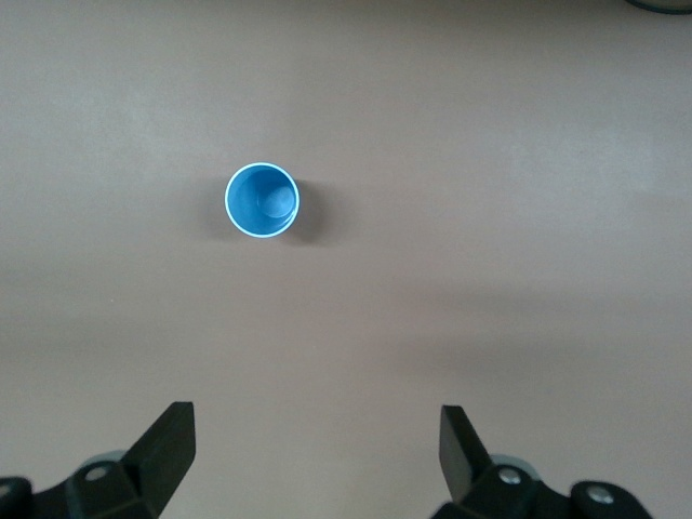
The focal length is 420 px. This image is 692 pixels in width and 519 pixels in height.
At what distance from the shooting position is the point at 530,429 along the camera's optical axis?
23.70 inches

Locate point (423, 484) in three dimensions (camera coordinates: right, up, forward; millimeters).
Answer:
(109, -329, 610)

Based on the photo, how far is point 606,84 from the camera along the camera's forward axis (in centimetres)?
53.4

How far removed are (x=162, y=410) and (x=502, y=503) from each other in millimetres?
593

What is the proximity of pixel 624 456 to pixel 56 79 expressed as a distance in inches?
36.63

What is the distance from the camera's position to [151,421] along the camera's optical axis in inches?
23.06

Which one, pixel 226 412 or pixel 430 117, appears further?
pixel 226 412

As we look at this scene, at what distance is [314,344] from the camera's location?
578mm

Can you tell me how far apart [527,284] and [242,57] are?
0.476 meters

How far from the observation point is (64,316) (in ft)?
1.841

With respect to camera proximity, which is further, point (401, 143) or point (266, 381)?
point (266, 381)

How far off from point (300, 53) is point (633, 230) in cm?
49.9

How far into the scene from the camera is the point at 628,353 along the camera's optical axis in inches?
23.16

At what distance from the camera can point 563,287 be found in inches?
22.60

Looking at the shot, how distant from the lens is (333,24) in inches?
20.27

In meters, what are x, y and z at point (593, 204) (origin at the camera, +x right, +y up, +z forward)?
(0.328, 0.076, 0.557)

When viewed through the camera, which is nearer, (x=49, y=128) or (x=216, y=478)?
(x=49, y=128)
